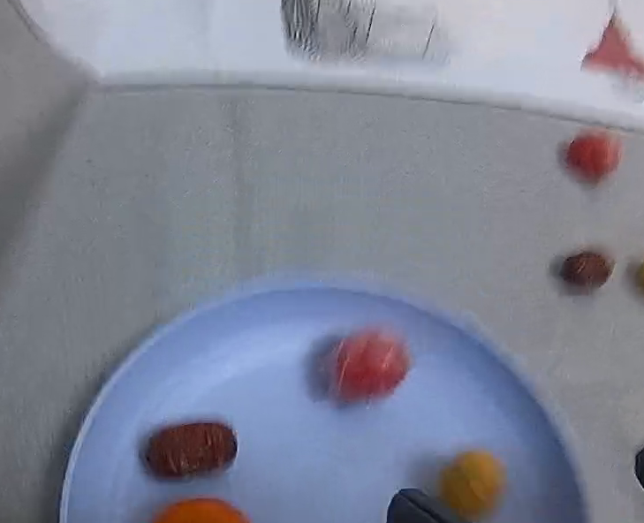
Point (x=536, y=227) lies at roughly 36.6 centimetres from the camera.
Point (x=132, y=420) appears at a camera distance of 23.1 centimetres.
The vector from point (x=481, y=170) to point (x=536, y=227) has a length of 4.8 centimetres.
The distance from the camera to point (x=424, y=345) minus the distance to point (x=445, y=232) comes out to -7.0 centimetres.
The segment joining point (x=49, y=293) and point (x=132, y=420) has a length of 7.6 centimetres.
